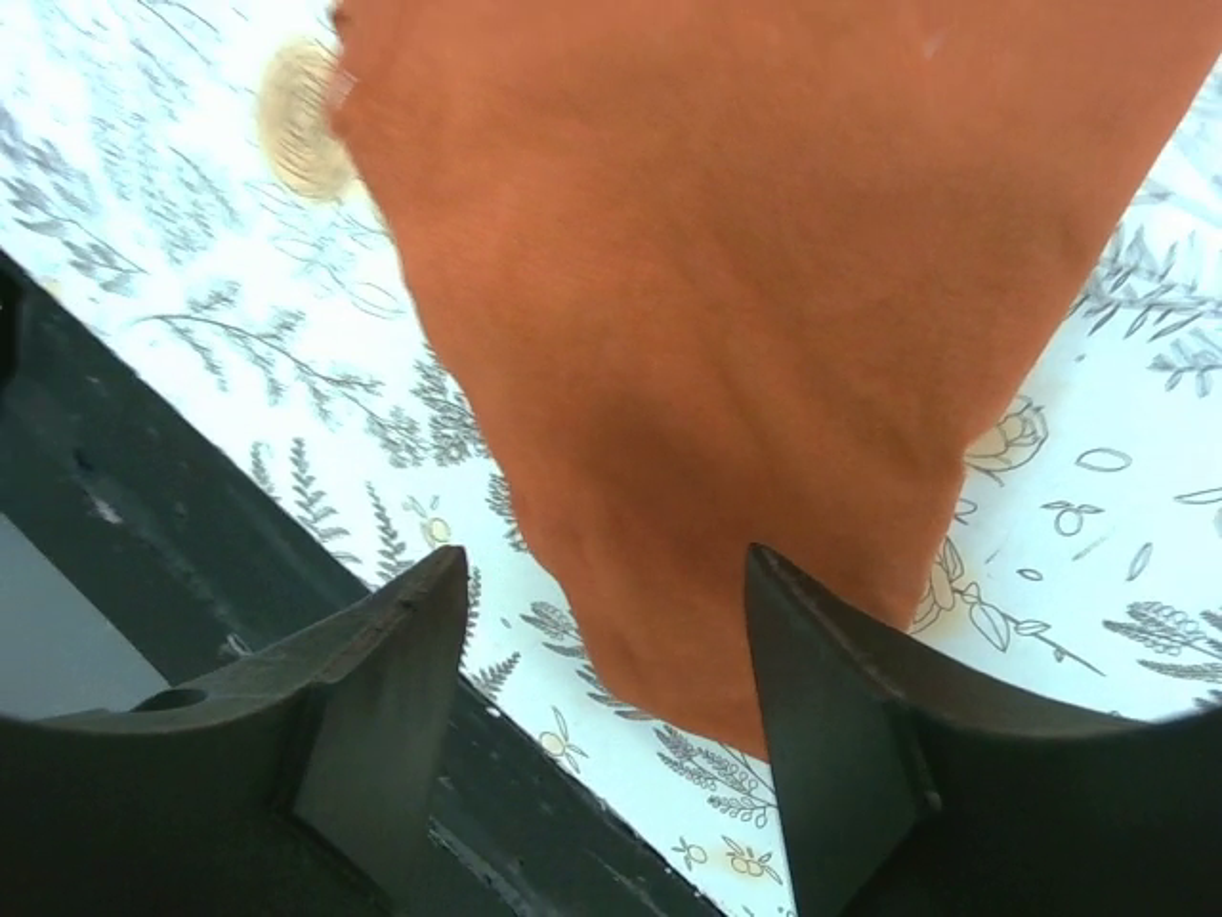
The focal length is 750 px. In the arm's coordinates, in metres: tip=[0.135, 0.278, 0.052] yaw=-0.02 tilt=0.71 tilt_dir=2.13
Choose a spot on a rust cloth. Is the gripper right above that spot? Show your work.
Rust cloth: pixel (739, 256)
Going straight down, the gripper lands at: (665, 511)
Error right in the picture ≈ 0.015 m
Error up in the picture ≈ 0.057 m
Picture right, in the arm's axes = (cos(yaw), sin(yaw)) = (cos(-0.02), sin(-0.02)) = (1.000, -0.020)
Picture up, in the arm's axes = (-sin(yaw), cos(yaw)) = (0.020, 1.000)
Move = error right · picture right + error up · picture up = 0.015 · (1.000, -0.020) + 0.057 · (0.020, 1.000) = (0.016, 0.057) m
Goal = tip + move = (0.135, 0.278) + (0.016, 0.057) = (0.151, 0.335) m
Length of the move = √(0.016² + 0.057²) = 0.059 m
Lined up (within 0.02 m)? 0.059 ≥ 0.02, so no
